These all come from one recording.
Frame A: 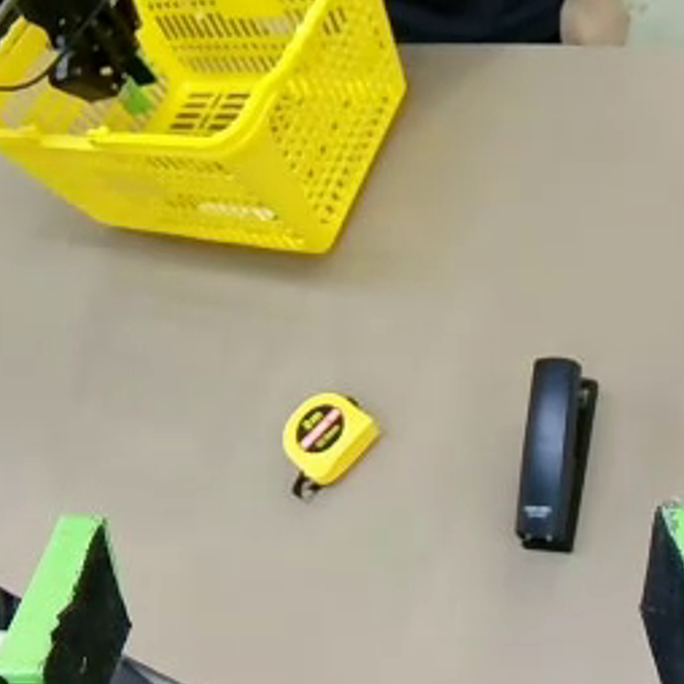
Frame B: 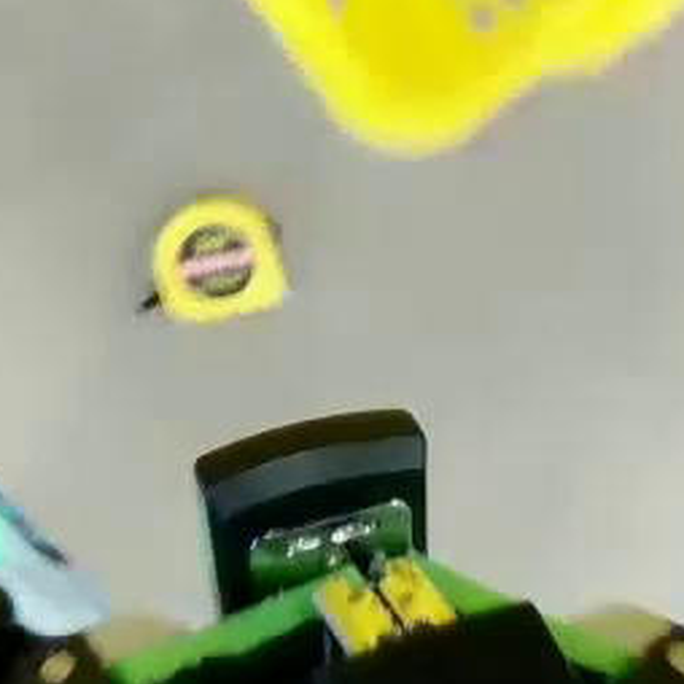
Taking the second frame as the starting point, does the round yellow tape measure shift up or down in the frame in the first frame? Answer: Down.
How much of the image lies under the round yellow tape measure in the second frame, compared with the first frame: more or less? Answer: More.
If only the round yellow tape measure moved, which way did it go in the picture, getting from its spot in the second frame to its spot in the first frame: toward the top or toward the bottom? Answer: Toward the bottom.
